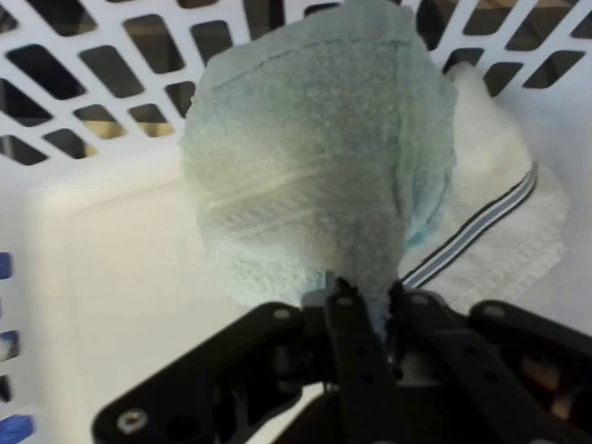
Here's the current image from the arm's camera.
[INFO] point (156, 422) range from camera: 8 cm
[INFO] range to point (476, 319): 12 cm
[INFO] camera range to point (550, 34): 29 cm
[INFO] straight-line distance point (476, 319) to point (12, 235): 37 cm
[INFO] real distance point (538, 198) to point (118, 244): 35 cm
